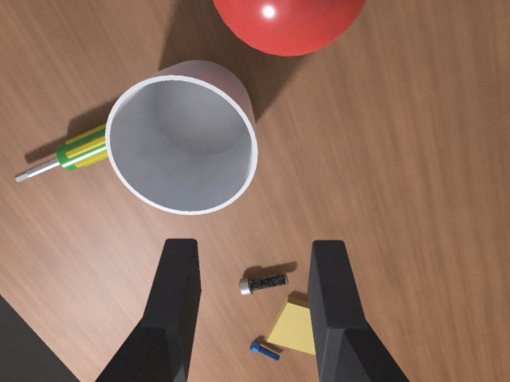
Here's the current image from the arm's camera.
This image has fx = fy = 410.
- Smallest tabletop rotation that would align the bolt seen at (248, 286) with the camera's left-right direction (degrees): 18 degrees
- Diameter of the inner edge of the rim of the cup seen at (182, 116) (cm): 6.6 cm
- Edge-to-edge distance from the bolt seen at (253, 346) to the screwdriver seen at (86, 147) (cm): 18.5 cm
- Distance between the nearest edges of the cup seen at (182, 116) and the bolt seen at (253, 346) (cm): 16.2 cm
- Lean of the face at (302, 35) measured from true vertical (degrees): 52 degrees
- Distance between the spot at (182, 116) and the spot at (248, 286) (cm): 12.6 cm
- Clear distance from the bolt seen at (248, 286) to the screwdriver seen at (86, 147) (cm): 12.0 cm
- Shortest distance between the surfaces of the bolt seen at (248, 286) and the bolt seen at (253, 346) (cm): 5.6 cm
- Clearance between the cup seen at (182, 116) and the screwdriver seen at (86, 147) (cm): 1.2 cm
